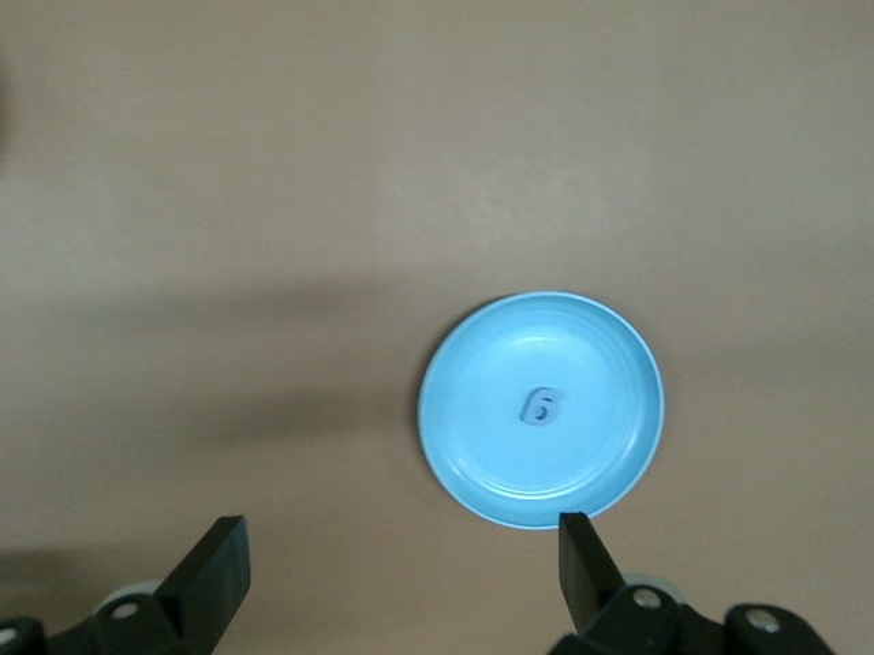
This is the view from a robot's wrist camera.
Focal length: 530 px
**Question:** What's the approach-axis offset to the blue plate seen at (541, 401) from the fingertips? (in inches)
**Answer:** 10.6 inches

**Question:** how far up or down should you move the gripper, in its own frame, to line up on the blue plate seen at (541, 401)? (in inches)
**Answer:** 1.2 inches down

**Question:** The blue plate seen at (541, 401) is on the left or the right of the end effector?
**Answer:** right

